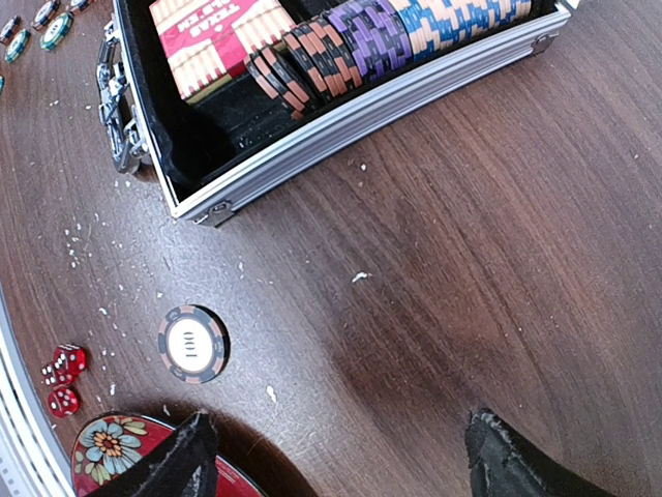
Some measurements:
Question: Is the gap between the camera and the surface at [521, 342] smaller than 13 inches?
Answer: Yes.

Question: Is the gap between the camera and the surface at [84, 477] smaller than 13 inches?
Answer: Yes.

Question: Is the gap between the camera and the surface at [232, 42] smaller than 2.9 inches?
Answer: No.

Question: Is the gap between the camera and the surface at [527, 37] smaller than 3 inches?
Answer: No.

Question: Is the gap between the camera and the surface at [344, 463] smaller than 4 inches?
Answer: No.

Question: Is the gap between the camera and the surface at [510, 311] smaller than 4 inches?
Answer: No.

